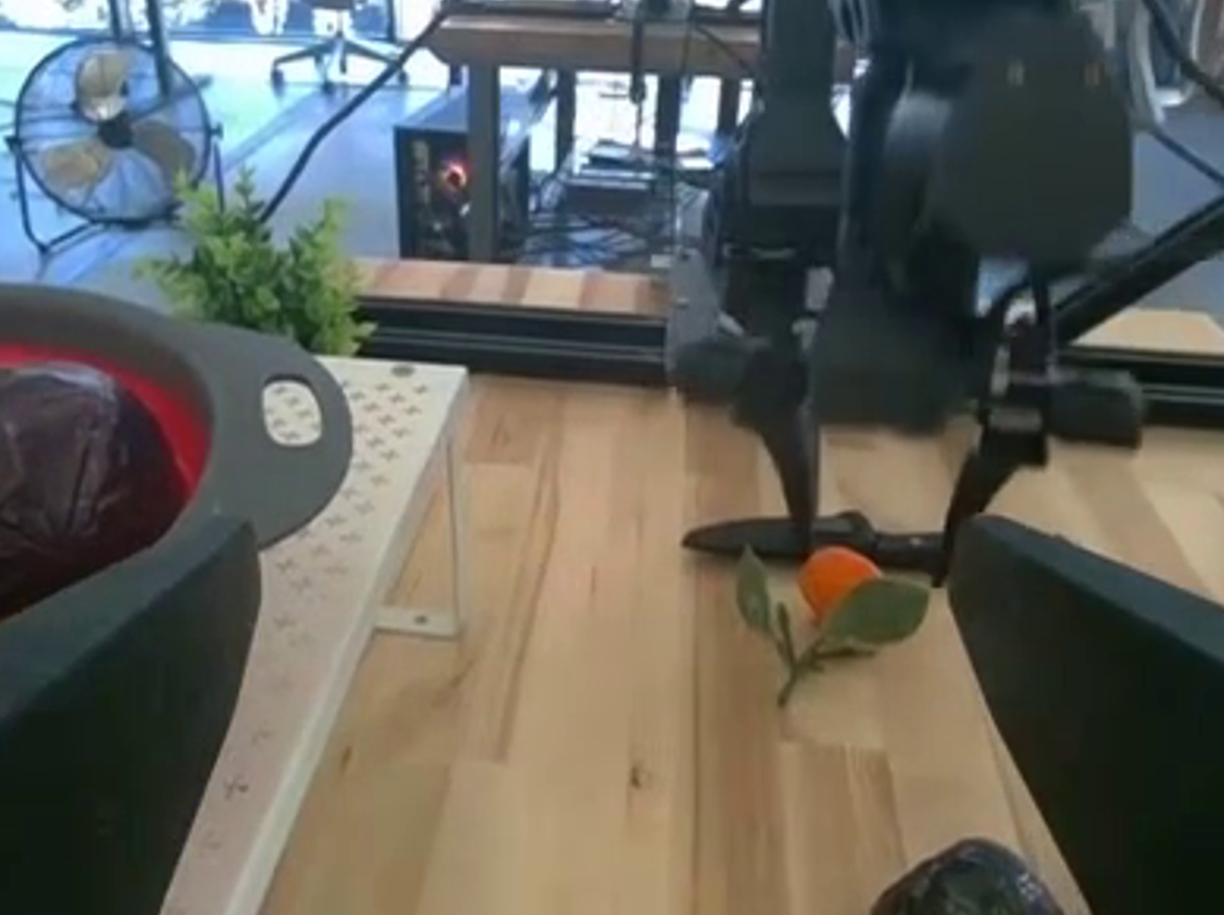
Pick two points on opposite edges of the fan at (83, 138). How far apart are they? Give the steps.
Physical size ≈ 56.3 cm
Opposite edges: (16, 156), (205, 108)
Size in the image = √((205 − 16)² + (156 − 108)²) = 195 px
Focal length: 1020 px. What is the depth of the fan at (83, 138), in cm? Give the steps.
Distance from the camera = focal length × physical size / size in the image = 1020 × 56.3 / 195 = 294.5 cm
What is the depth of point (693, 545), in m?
0.530
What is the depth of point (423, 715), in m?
0.436
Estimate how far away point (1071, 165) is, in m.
0.313
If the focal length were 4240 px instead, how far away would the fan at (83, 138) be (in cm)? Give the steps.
Distance from the camera = focal length × physical size / size in the image = 4240 × 56.3 / 195 = 1224.2 cm
